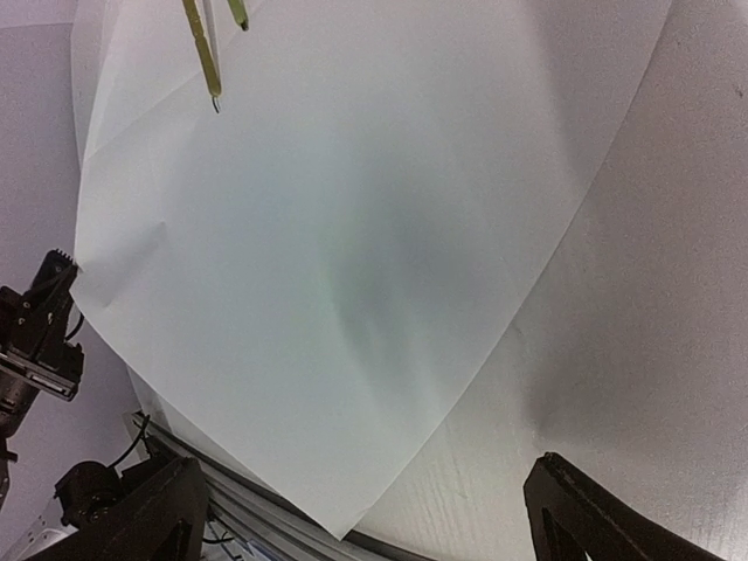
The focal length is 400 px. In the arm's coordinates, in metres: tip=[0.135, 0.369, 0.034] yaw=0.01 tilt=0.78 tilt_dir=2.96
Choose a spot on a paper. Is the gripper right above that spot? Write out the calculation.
Paper: at (310, 257)
Where the gripper would land: (459, 413)
Offset right in the picture ≈ -0.070 m
Offset up in the picture ≈ 0.038 m
Picture right, in the arm's axes = (cos(yaw), sin(yaw)) = (cos(0.01), sin(0.01)) = (1.000, 0.010)
Picture up, in the arm's axes = (-sin(yaw), cos(yaw)) = (-0.010, 1.000)
Move = offset right · picture right + offset up · picture up = -0.070 · (1.000, 0.010) + 0.038 · (-0.010, 1.000) = (-0.070, 0.037) m
Goal = tip + move = (0.135, 0.369) + (-0.070, 0.037) = (0.065, 0.406) m
Distance to move = √((-0.070)² + 0.037²) = 0.079 m
Lined up (within 0.02 m)? 0.079 ≥ 0.02, so no
